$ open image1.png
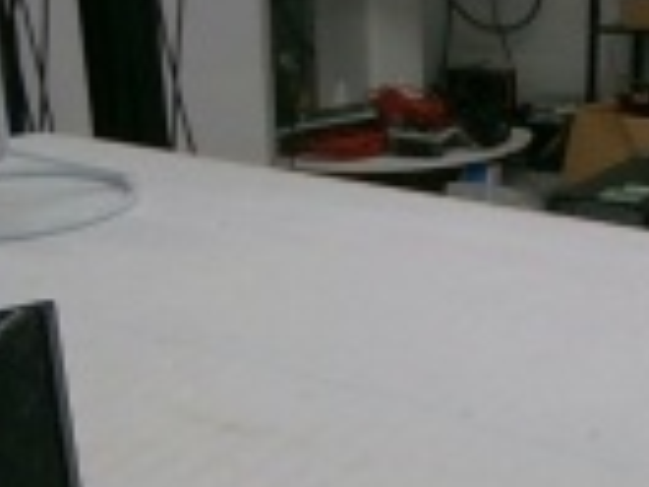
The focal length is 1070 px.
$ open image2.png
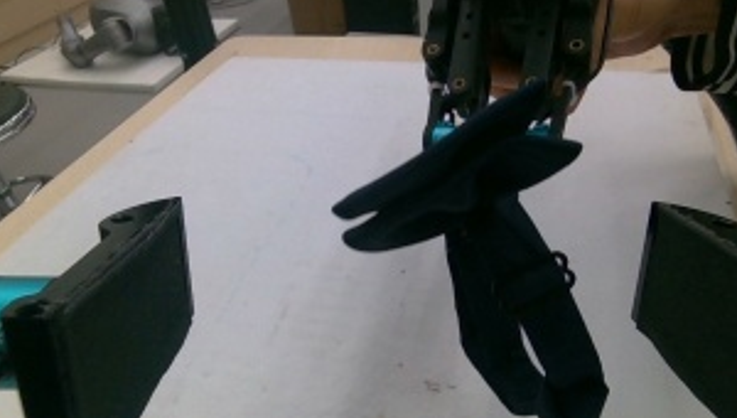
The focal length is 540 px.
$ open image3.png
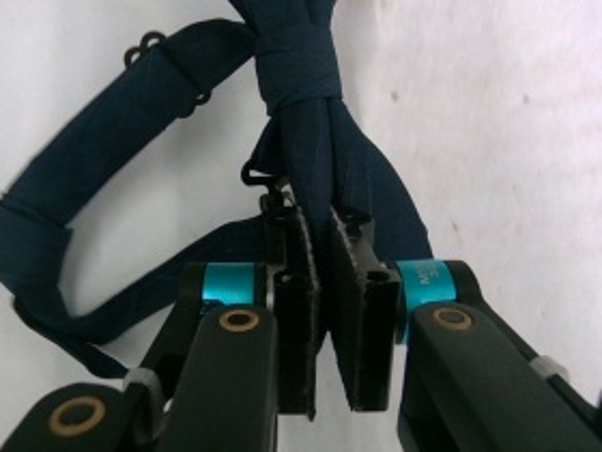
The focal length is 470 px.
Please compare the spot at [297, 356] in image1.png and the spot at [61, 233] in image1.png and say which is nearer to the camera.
spot at [297, 356] in image1.png

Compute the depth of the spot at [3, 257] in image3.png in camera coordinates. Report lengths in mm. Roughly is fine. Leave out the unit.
124

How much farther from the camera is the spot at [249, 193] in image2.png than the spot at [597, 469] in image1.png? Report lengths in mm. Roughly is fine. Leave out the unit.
159

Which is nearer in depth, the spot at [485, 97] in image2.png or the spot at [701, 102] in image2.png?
spot at [485, 97] in image2.png

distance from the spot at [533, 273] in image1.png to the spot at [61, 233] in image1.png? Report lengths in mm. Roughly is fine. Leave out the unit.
222

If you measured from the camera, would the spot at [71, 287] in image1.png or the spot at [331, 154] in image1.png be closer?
spot at [71, 287] in image1.png

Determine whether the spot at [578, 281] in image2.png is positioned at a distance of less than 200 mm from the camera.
no

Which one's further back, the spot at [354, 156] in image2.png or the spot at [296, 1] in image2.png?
spot at [296, 1] in image2.png

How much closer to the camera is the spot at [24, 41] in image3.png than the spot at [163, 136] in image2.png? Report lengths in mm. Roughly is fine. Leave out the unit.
369

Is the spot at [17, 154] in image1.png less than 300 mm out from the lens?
no

